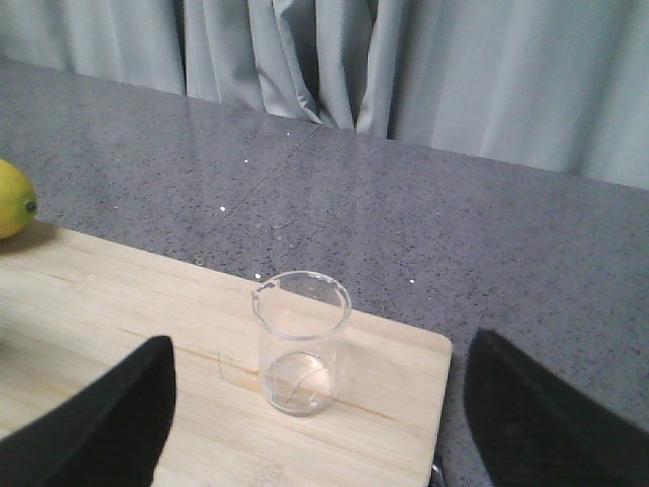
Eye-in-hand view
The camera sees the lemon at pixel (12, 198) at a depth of 34.0 cm.
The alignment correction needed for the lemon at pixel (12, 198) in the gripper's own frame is 21.2 cm to the left and 2.7 cm down.
